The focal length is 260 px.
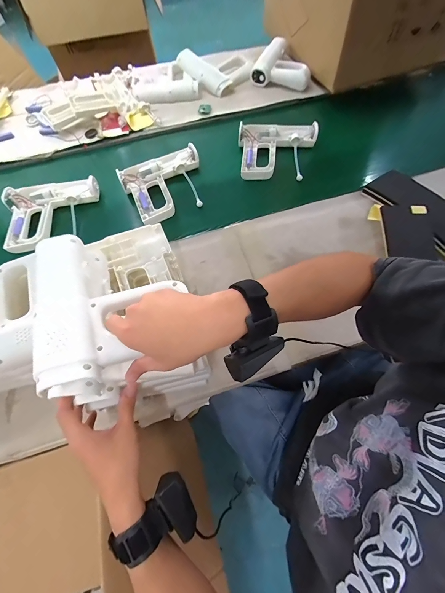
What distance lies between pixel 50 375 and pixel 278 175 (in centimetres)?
68.3

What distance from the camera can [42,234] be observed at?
0.607m

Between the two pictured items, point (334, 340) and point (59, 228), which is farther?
point (59, 228)

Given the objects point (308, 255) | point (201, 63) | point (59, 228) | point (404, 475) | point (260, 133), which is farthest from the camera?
point (201, 63)

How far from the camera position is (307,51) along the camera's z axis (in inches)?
32.09

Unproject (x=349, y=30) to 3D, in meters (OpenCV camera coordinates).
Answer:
(0.435, -0.910, 0.886)

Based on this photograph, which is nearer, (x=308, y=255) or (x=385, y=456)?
(x=385, y=456)

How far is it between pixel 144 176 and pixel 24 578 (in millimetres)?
839

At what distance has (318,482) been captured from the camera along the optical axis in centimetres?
37.2

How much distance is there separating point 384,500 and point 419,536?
5.5 centimetres

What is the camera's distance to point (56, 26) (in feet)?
3.682

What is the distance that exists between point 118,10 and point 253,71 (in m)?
0.771

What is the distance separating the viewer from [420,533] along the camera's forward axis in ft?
0.707

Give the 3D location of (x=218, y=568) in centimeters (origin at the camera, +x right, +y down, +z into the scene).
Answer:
(-0.8, 50.8, 48.5)

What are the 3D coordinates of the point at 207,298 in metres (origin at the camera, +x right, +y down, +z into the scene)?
(-0.015, 0.002, 0.255)

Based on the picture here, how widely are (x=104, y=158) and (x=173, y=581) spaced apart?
896 millimetres

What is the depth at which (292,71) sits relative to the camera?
791mm

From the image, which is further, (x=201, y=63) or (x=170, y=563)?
(x=201, y=63)

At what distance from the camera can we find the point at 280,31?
86.6 cm

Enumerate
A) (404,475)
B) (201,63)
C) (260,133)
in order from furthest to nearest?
(201,63) > (260,133) > (404,475)

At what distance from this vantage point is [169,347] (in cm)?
25.0

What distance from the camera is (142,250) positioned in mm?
480
